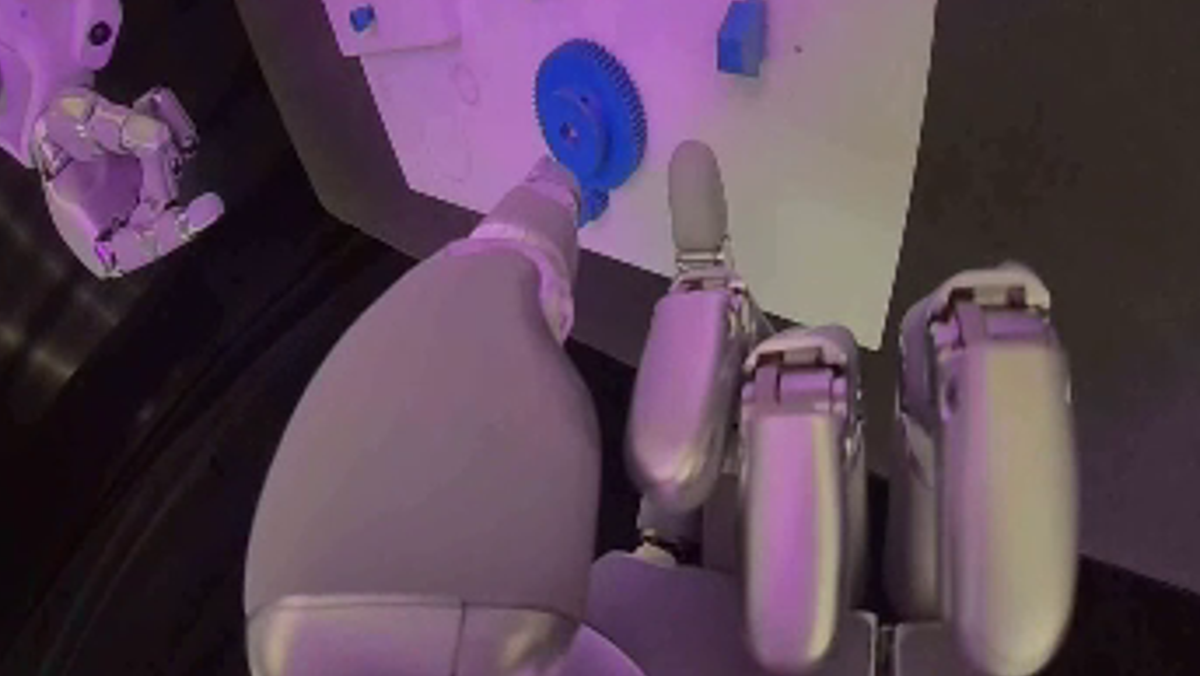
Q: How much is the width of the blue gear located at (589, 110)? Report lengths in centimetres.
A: Maybe 5.2 cm.
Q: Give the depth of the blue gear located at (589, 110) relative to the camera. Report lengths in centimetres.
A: 21.0 cm from the camera.
